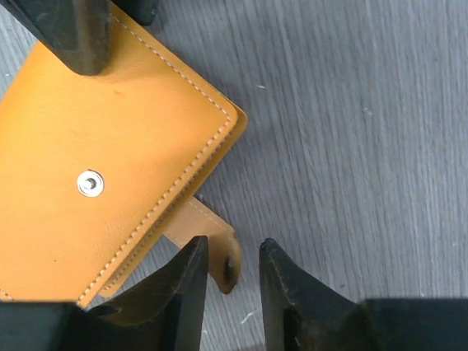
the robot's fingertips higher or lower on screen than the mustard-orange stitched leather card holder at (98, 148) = lower
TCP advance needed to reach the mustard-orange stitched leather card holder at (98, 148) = 0.9 centimetres
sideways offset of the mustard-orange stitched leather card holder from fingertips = left by 4.4 centimetres
